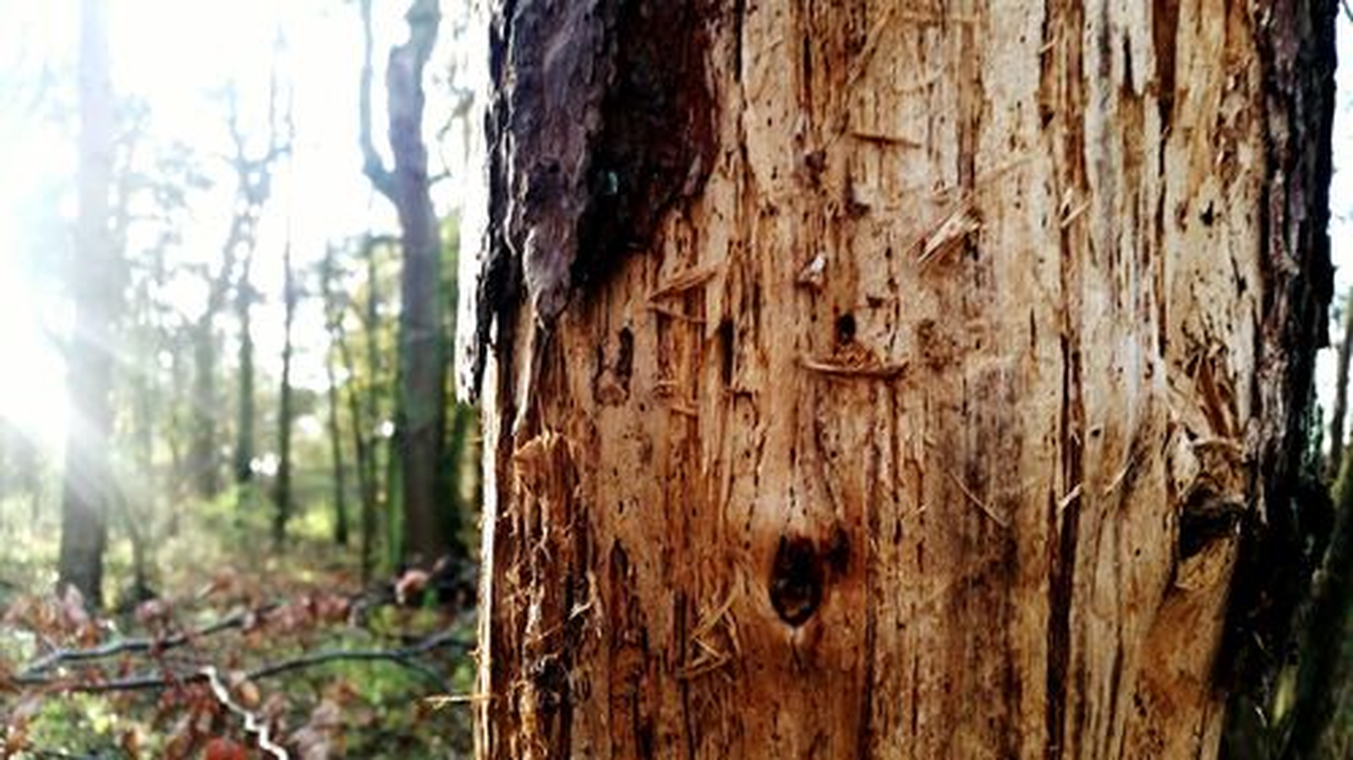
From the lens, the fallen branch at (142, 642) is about 4.96 m away.
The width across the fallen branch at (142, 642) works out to 0.03 m.
